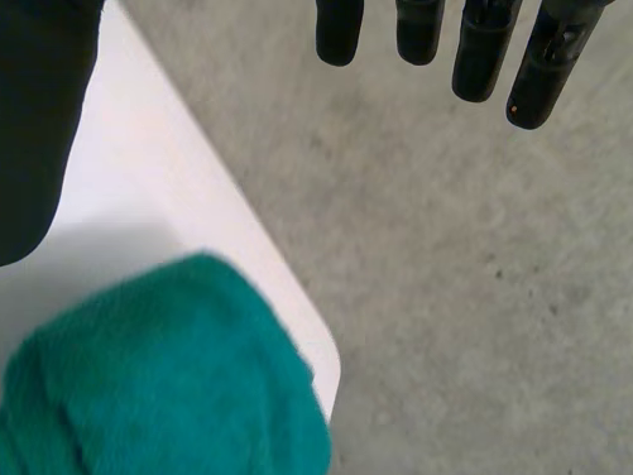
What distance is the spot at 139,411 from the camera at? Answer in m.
0.193 metres
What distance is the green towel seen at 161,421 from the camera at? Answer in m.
0.202 metres
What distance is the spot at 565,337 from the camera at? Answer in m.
0.567 metres
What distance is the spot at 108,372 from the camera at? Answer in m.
0.193 metres
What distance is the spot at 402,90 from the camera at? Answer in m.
0.520 metres
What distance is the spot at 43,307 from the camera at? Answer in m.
0.259 metres
